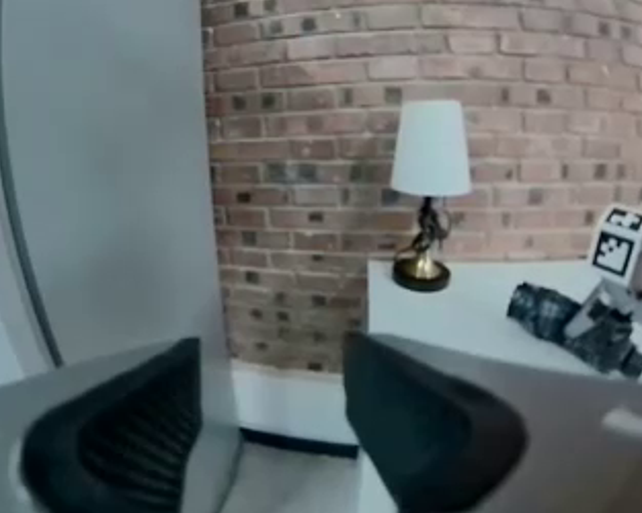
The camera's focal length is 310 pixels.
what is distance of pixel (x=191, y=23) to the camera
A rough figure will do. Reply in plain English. Pixel (x=191, y=23) appears at a camera distance of 482 millimetres.
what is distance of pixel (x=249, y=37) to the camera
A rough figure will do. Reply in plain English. Pixel (x=249, y=37) appears at a camera distance of 584 millimetres.
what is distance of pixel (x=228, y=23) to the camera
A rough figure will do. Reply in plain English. Pixel (x=228, y=23) appears at a camera distance of 570 millimetres.
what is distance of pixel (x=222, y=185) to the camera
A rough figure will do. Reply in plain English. Pixel (x=222, y=185) appears at a camera distance of 740 millimetres.
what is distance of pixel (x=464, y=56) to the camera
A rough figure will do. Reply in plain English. Pixel (x=464, y=56) appears at a camera distance of 572 millimetres.
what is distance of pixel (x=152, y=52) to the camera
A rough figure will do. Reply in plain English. Pixel (x=152, y=52) appears at a camera distance of 380 millimetres.
